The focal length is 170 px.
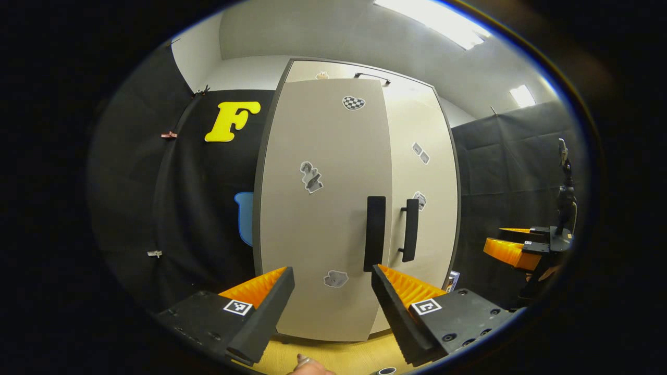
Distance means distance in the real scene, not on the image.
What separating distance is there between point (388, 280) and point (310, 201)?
19.6cm

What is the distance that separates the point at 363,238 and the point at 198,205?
820mm

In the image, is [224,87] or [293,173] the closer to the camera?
[293,173]

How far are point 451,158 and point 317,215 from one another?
1.394 feet

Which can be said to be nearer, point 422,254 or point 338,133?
point 338,133

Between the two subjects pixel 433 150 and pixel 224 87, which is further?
pixel 224 87

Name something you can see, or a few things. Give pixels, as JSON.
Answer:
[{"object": "pale wall", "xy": [195, 58]}]

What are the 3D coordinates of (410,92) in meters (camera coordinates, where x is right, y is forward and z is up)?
(0.255, 0.416, 0.363)

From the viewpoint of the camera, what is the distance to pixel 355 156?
28.3cm

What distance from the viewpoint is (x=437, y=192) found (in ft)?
1.202

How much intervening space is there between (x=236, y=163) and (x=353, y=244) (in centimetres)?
74.9

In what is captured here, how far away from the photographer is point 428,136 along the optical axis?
39.1cm

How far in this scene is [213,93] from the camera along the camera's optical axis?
0.685 meters

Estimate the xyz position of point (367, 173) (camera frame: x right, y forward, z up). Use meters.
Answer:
(0.059, 0.278, 0.031)

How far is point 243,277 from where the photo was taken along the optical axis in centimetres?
69.0

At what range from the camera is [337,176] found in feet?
0.918

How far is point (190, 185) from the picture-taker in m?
0.622

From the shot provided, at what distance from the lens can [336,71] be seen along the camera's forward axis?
0.391 metres
